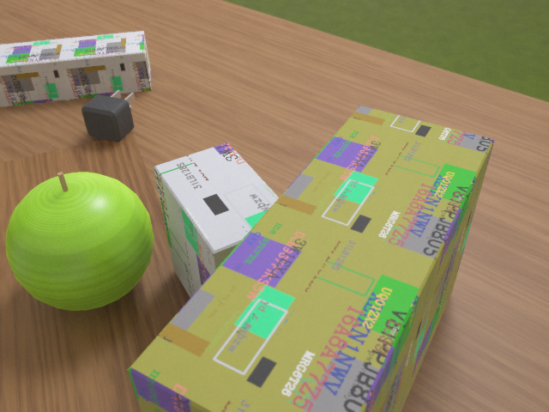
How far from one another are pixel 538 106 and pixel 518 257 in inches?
7.18

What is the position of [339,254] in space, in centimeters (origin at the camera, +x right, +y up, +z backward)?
(2.2, -1.6, -18.6)

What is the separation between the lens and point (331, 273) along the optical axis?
0.179 meters

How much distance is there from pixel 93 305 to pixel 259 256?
128 millimetres

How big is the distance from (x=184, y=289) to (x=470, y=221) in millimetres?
153

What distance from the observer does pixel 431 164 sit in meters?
0.224

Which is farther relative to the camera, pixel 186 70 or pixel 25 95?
pixel 186 70

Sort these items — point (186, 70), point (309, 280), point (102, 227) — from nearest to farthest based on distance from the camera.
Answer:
point (309, 280), point (102, 227), point (186, 70)

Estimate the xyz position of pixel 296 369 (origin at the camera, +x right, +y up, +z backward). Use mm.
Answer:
(6, -45, -152)

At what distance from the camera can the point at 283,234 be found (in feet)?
0.636

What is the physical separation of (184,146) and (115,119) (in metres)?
0.053

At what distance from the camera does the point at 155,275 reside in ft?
1.032

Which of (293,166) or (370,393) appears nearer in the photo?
(370,393)

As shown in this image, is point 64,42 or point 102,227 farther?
point 64,42

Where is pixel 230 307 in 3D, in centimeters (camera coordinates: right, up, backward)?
(-1.3, -3.1, -16.9)

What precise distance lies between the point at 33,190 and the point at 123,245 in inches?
2.17

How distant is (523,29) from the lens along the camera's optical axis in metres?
2.466

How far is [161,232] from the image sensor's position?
1.124ft

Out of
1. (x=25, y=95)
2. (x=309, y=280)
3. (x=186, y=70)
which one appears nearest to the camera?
(x=309, y=280)

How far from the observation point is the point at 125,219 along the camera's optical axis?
27.0 centimetres

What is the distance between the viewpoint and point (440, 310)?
0.876 feet

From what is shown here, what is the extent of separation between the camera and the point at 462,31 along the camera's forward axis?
2466 mm

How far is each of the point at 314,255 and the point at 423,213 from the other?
4.5cm
